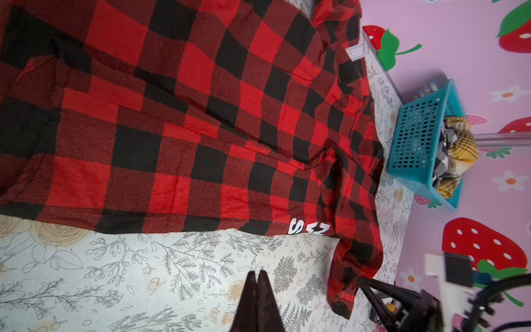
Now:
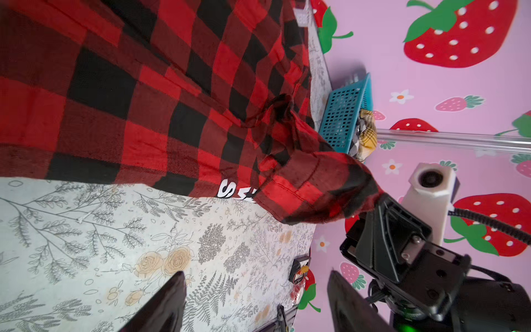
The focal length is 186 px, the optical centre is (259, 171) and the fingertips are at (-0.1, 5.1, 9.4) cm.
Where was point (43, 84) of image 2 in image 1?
[180, 173]
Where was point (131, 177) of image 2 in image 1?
[226, 226]
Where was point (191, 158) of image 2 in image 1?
[265, 204]
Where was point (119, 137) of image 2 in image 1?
[218, 198]
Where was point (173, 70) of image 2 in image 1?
[250, 142]
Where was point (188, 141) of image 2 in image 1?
[262, 190]
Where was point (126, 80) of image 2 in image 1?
[221, 157]
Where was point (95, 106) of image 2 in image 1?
[205, 179]
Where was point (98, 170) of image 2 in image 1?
[208, 223]
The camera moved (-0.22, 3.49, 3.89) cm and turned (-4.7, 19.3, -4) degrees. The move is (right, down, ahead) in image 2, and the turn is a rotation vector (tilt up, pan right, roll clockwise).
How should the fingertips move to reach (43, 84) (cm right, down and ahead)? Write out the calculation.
Same point in image 1: (180, 173)
Lens distortion: small
Corrected for the turn = (180, 173) rotated by (4.7, -19.3, 4) degrees = (90, 147)
Parallax in y = 147 − 84 = 63 px
Pixels from centre = 147 − 171 = -24 px
Depth = (focal length × move down − pixels from centre × move ahead) / parallax = (186 × 3.49 − (-24) × 3.89) / 63 = (649.14 − (-93.36)) / 63 = 742.5 / 63 = 11.8 cm
Right of the camera ≈ -13.7 cm
Down from the camera ≈ -5.3 cm
Offset = (right, down, depth) − fingertips = (-13.7, -5.3, 11.8) − (-0.1, 5.1, 9.4) = (-13.6, -10.4, 2.4) cm
Between the fingers? no
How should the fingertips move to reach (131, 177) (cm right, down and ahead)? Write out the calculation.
Same point in image 1: (226, 226)
Lens distortion: small, but non-square pixels can throw off triangulation
Estimated depth ≈ 16.9 cm
Right of the camera = (x − centre x) × depth / focal length = (131 − 259) × 16.9 / 186 = -11.6 cm
Down from the camera = (y − centre y) × depth / focal length = (177 − 171) × 16.9 / 186 = 0.5 cm
Offset = (right, down, depth) − fingertips = (-11.6, 0.5, 16.9) − (-0.1, 5.1, 9.4) = (-11.5, -4.6, 7.5) cm
Between the fingers? no
